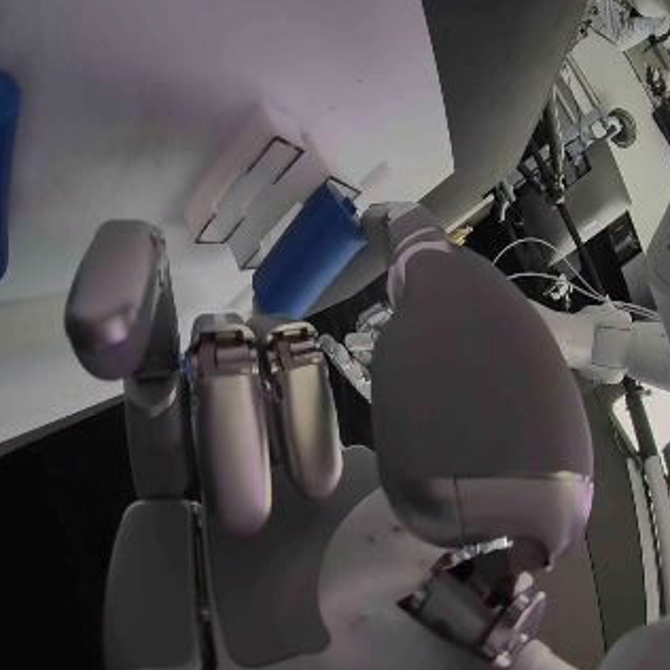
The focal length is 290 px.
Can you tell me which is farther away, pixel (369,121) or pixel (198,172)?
pixel (369,121)
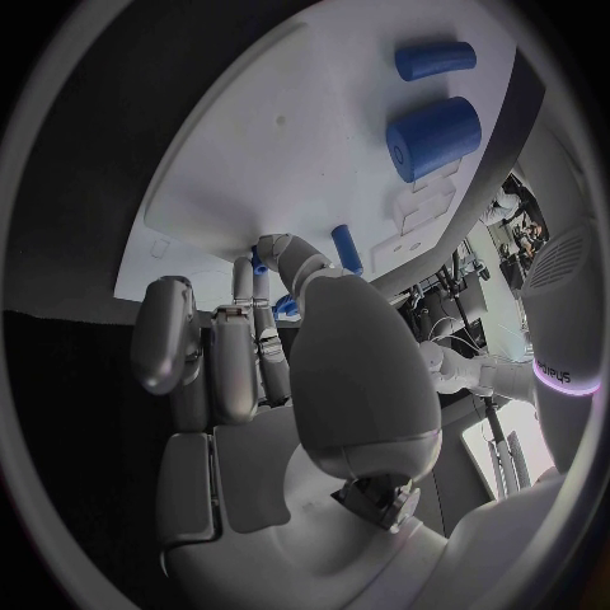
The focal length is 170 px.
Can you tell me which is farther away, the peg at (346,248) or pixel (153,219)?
peg at (346,248)
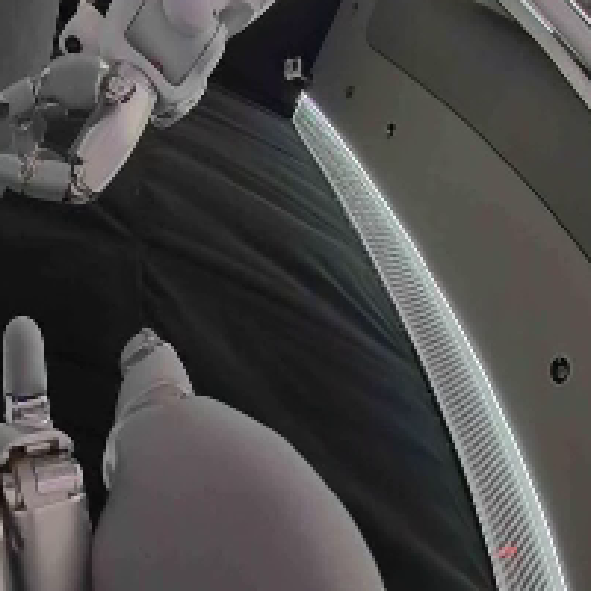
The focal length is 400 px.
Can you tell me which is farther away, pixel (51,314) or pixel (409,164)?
pixel (409,164)
